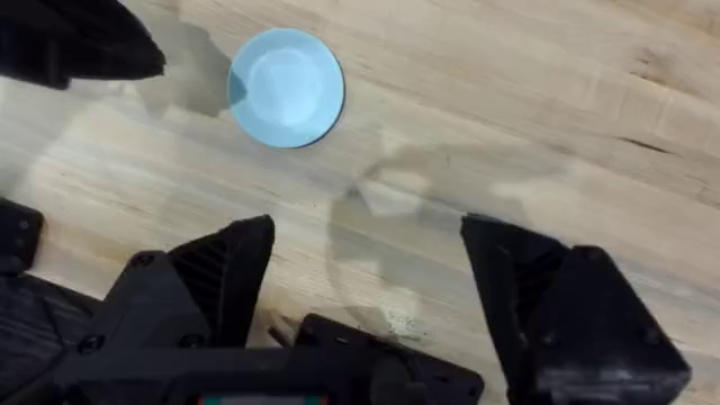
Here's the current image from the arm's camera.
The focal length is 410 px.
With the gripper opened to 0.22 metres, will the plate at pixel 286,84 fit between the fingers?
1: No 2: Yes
2
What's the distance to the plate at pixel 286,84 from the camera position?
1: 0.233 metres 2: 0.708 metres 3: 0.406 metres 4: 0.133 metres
3
